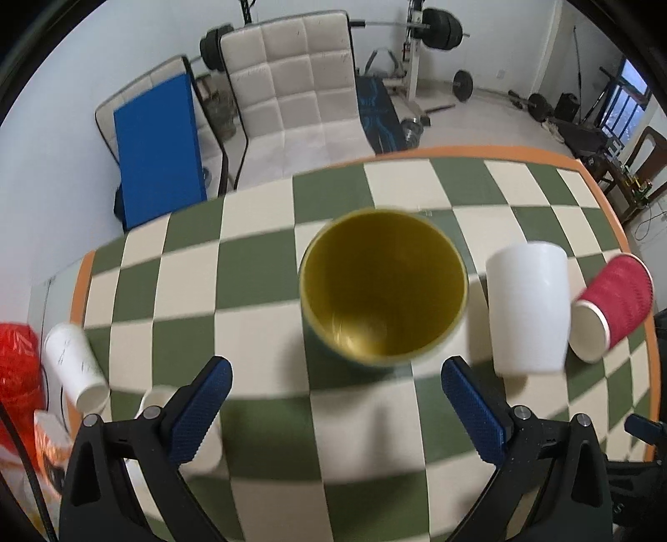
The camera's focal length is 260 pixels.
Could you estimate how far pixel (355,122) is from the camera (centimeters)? 75.1 cm.
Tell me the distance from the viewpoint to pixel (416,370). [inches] 7.1 in.
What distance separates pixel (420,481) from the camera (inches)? 5.7 in.
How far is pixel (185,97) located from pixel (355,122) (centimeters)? 56.1 cm.
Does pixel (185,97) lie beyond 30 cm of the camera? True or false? True.
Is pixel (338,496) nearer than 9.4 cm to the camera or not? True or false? False.
